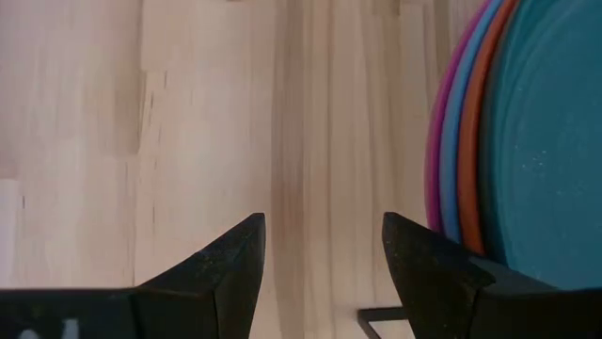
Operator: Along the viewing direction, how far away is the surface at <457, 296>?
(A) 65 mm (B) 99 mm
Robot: (A)
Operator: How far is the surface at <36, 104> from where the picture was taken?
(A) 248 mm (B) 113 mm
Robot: (A)
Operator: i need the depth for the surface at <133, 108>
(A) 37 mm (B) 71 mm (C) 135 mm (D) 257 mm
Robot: (D)
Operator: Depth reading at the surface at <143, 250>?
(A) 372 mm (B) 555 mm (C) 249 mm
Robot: (C)
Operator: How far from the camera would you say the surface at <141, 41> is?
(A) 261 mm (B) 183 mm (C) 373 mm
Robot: (A)
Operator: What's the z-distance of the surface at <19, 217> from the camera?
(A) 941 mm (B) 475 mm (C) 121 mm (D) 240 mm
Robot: (D)
